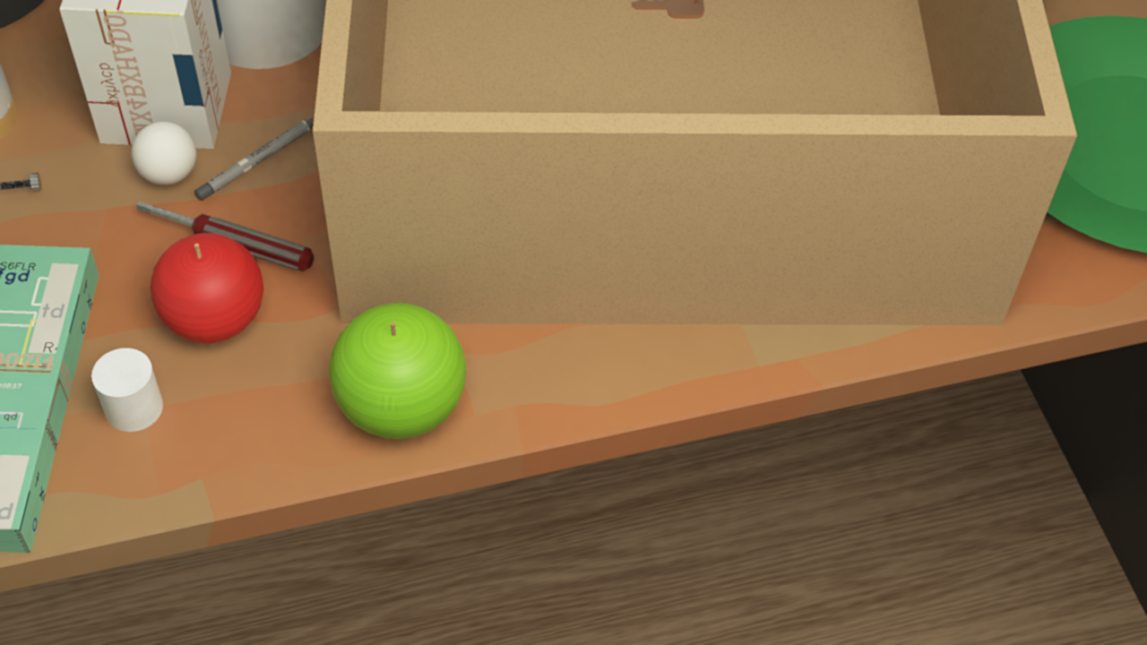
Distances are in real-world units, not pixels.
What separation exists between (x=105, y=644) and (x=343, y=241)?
3.377 feet

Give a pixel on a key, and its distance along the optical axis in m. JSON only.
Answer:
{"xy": [674, 7], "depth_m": 1.162}

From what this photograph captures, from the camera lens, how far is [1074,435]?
1947mm

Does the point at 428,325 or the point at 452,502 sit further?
the point at 452,502

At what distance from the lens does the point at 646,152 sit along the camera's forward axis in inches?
34.81

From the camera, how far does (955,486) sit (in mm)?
1956

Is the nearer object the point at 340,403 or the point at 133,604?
the point at 340,403

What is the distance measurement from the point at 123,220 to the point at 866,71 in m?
0.501

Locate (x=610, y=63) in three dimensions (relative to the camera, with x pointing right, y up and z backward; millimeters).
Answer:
(25, 176, -1134)

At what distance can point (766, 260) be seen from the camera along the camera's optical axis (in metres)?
0.960

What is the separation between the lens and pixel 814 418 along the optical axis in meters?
2.007

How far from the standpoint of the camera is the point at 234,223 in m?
1.034

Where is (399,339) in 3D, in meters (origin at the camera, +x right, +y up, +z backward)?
(-0.095, -0.009, -0.912)

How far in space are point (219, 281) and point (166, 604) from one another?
3.226ft

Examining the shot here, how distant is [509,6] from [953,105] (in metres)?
0.313

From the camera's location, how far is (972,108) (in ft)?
3.384

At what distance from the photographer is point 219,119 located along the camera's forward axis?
109.7 centimetres

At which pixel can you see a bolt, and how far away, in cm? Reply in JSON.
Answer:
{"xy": [25, 183], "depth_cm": 105.3}

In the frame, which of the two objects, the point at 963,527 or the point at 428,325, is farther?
the point at 963,527
